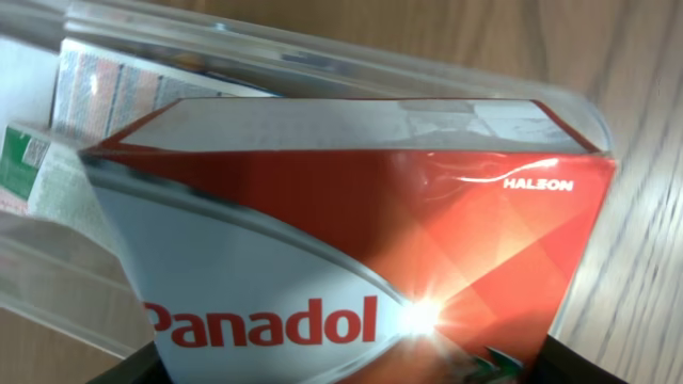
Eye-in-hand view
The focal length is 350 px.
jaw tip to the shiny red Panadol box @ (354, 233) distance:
0.05 metres
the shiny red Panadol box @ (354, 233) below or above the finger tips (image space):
above
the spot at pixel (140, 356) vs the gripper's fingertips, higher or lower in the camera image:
lower
